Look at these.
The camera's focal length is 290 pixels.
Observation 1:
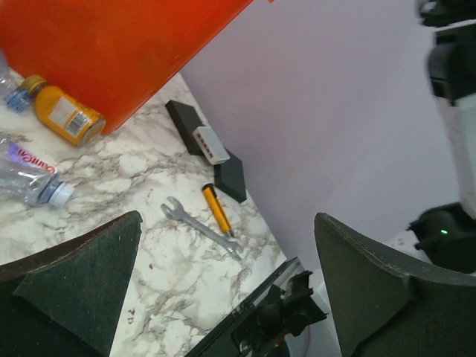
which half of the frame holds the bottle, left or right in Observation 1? left
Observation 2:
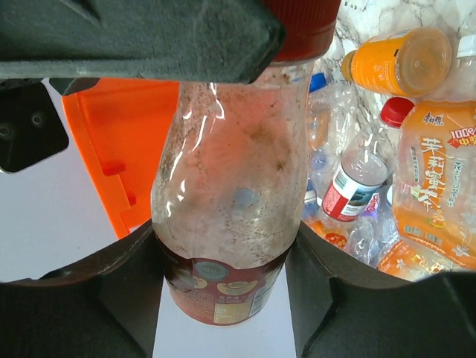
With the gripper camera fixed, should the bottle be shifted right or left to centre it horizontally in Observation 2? left
